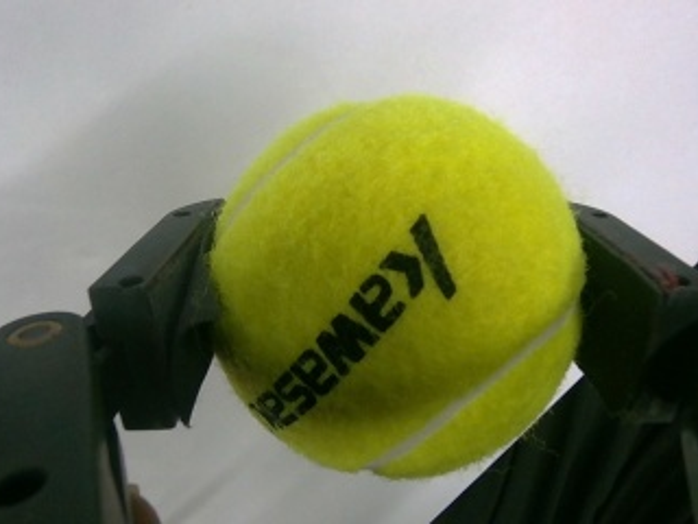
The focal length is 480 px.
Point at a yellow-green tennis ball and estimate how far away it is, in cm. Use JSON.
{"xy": [398, 263], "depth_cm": 6.1}
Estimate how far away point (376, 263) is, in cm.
6.1
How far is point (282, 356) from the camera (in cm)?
6.9
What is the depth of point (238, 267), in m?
0.072
